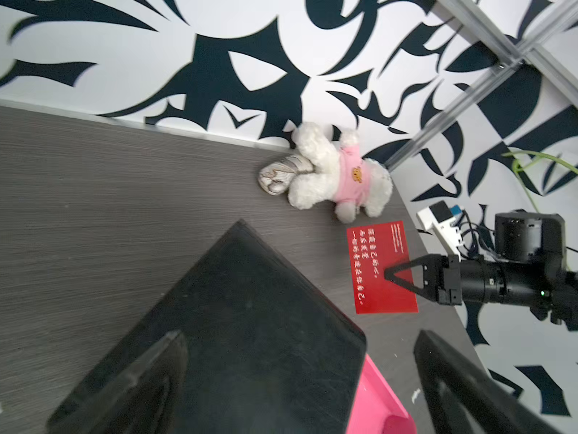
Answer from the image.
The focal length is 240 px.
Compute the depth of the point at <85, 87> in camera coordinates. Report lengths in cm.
Maybe 41.4cm.

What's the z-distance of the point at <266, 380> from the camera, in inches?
8.1in or so.

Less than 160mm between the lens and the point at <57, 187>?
nope

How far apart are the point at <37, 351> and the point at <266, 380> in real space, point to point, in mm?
Close to 269mm.

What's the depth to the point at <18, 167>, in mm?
Around 353mm.

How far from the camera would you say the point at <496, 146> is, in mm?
The point at <496, 146> sits about 645mm away.

